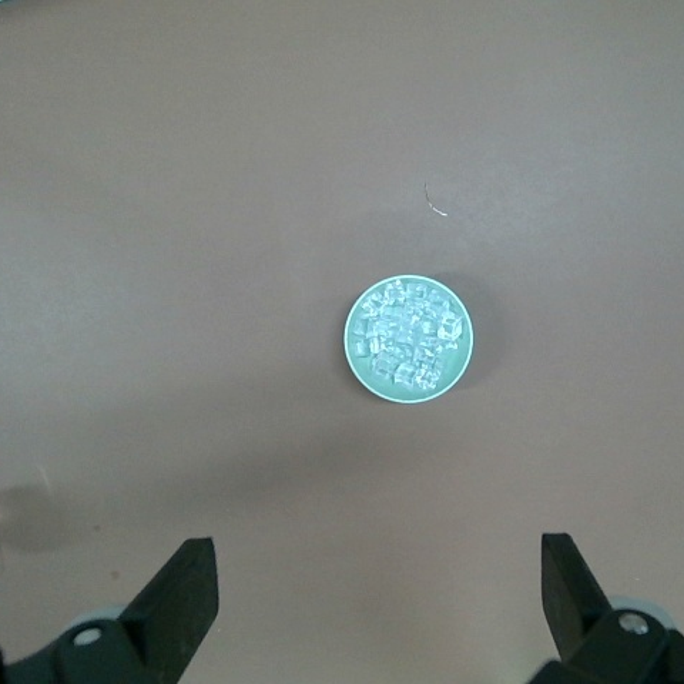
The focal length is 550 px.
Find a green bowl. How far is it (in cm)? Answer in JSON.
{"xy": [405, 392], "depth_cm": 59.7}
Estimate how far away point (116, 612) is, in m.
0.665
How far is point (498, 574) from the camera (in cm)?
66.6
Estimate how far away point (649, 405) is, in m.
0.641
